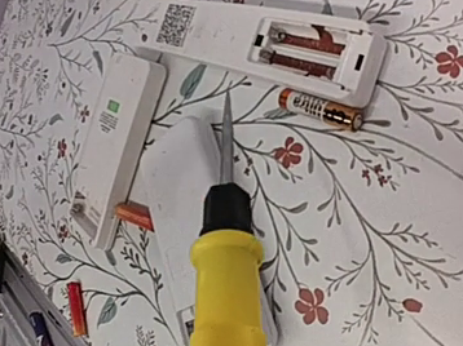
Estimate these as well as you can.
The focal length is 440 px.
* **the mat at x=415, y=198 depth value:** 166 millimeters
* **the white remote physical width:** 35 millimeters
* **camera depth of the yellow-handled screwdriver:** 97 millimeters
